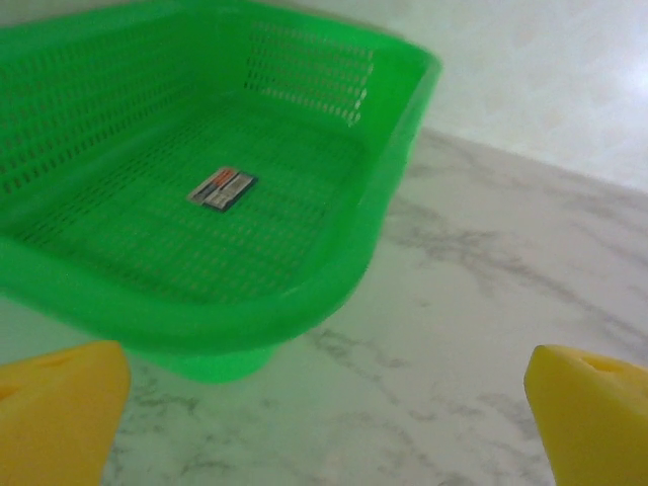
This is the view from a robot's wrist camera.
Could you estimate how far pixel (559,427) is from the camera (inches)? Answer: 3.3 in.
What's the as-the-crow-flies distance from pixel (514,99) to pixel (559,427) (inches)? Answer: 16.4 in.
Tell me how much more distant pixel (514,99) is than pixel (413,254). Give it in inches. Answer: 4.8 in.
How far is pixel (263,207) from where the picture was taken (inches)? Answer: 12.1 in.
